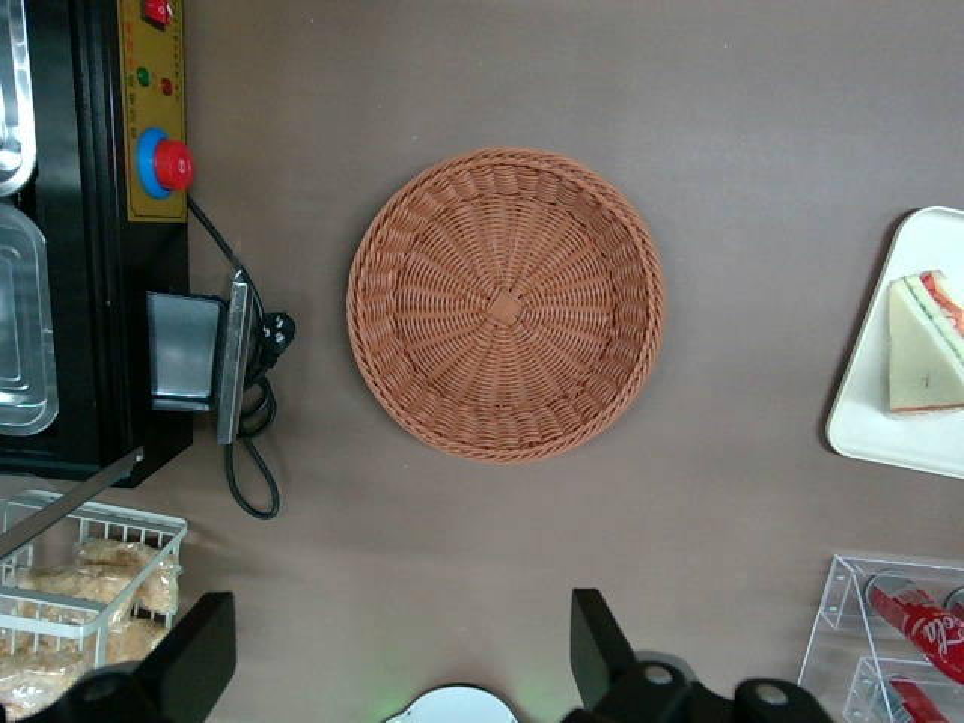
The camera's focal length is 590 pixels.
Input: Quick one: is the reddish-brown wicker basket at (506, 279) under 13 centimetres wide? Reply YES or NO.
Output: NO
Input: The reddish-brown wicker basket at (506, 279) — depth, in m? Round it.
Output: 0.57 metres
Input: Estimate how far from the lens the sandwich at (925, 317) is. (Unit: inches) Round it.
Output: 22 inches
